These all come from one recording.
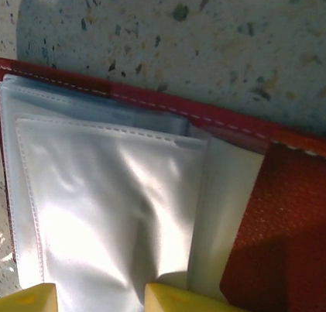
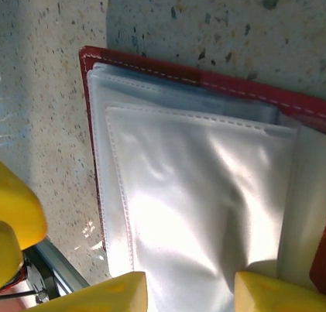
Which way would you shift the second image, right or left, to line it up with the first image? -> Left.
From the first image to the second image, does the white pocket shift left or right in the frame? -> Right.
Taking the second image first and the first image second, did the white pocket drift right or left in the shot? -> Left.
